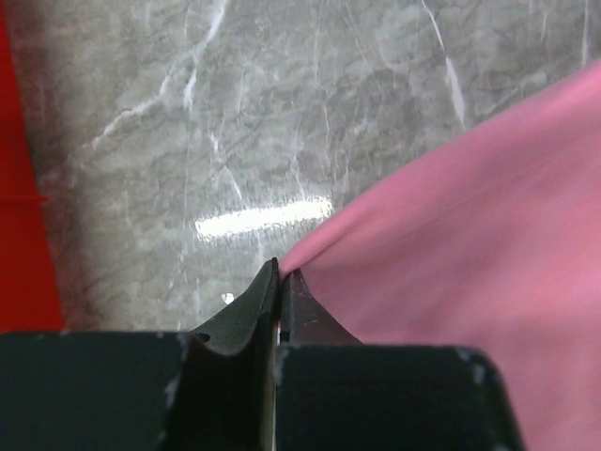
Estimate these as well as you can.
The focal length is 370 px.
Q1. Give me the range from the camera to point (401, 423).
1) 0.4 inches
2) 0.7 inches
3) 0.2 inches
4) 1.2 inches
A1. 4

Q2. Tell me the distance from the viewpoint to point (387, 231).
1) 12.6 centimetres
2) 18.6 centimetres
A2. 2

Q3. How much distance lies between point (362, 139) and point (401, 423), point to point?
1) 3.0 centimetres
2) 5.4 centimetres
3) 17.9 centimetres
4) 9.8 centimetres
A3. 3

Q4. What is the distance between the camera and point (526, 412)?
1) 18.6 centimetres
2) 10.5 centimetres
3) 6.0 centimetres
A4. 1

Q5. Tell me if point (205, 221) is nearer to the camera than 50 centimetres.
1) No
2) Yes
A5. 2

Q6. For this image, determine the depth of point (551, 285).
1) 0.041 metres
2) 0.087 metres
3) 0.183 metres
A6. 3

